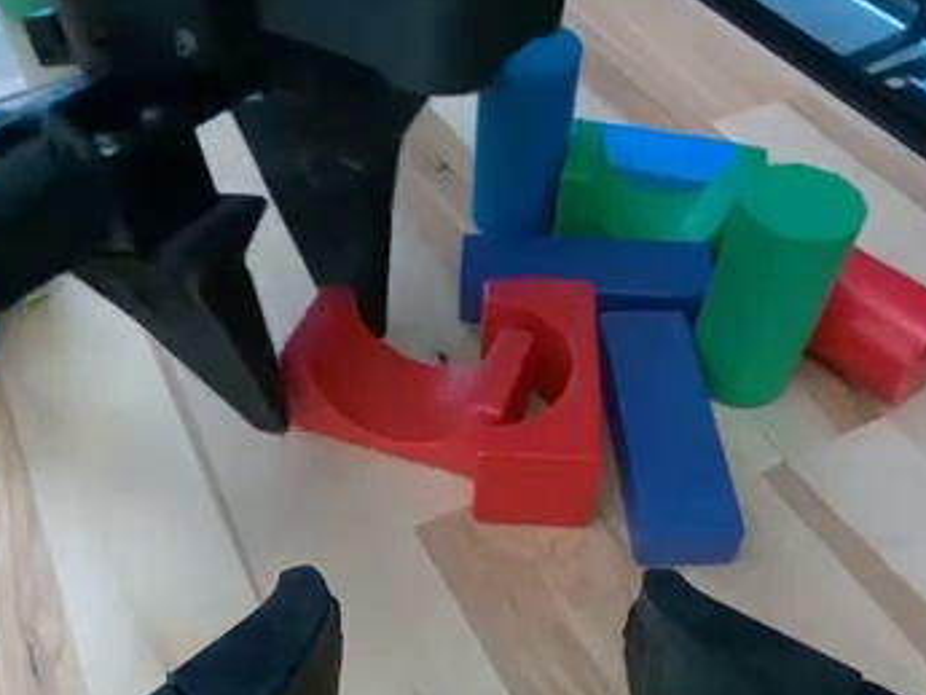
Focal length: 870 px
range to the blue block at pixel x=675, y=473: 0.213 m
required lateral move for the red block at pixel x=889, y=331: right
the red block at pixel x=889, y=331 vertical misalignment, end effector frame: 0.011 m up
gripper advance to level with the red block at pixel x=889, y=331: 0.131 m
